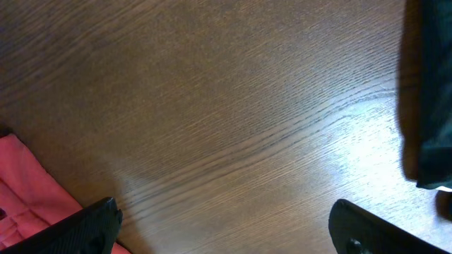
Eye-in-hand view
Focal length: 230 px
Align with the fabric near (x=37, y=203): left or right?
Left.
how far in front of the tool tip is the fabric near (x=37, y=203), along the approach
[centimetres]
8.8 centimetres.
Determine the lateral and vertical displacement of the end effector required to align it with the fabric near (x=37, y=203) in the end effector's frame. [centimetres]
Left by 17.4 centimetres, down by 8.1 centimetres.
